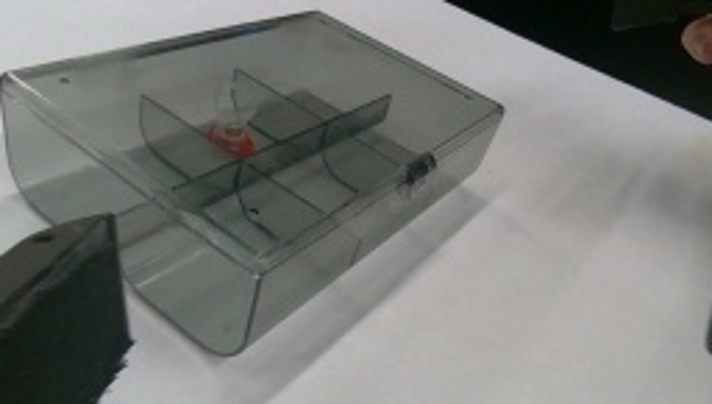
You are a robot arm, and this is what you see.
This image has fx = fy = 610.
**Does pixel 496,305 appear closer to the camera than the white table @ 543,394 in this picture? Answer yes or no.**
No

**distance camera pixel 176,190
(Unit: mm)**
219 mm

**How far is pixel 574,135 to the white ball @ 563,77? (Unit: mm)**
Not found

